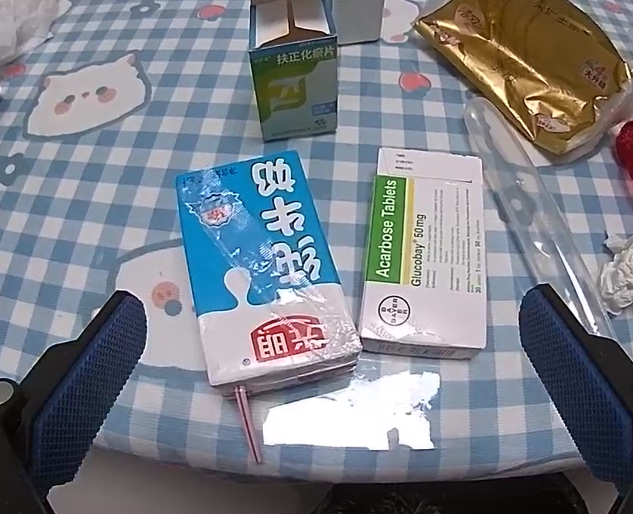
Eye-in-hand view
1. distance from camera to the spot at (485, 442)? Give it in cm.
~20.8 cm
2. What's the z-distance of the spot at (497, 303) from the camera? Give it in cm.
~24.1 cm
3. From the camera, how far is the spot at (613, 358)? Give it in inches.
~3.1 in
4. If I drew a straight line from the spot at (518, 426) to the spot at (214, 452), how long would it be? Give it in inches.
~5.8 in
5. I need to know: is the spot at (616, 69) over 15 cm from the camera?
yes
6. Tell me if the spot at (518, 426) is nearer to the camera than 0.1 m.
no
